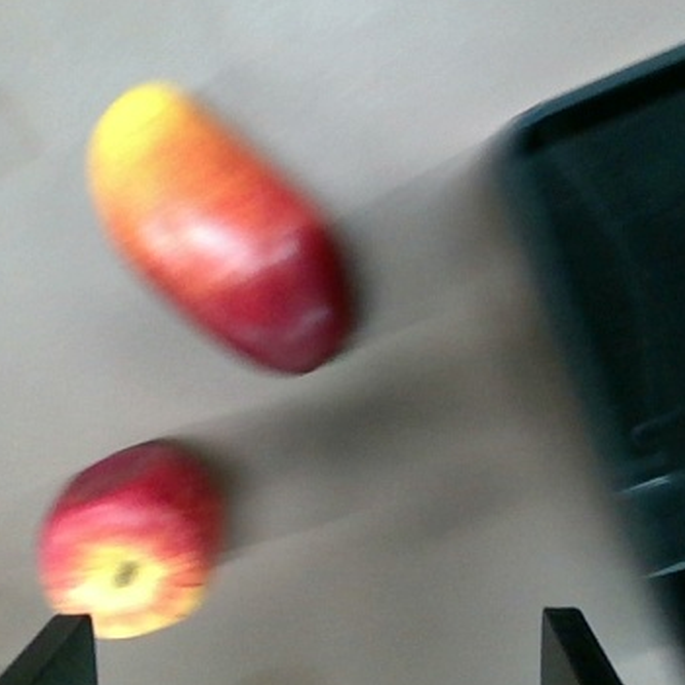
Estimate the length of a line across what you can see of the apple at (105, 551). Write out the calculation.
Actual size: about 7.3 cm
Endpoints: (39, 574), (225, 512)
Size in the image = sqrt((225 - 39)^2 + (574 - 512)^2) = 196 px
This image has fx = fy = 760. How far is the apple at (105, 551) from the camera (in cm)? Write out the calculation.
Depth = focal length * actual size / size in the image = 760 * 7.3 / 196 = 28.3 cm
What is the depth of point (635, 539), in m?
0.35
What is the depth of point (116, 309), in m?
0.32
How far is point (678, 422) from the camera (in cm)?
33.7
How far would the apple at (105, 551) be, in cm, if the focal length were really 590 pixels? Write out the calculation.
Depth = focal length * actual size / size in the image = 590 * 7.3 / 196 = 22.0 cm
